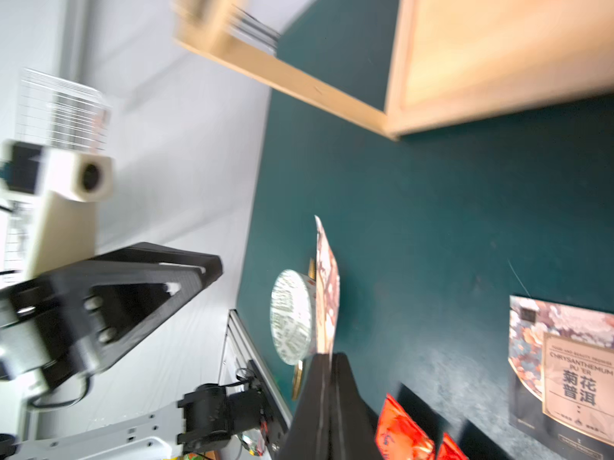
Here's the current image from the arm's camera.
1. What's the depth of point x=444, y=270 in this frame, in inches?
9.4 in
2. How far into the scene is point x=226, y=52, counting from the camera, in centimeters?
19.5 cm
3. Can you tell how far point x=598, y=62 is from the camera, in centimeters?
14.9 cm
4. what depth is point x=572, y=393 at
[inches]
6.2 in
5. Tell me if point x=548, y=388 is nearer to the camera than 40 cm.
yes
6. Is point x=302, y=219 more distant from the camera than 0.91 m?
no
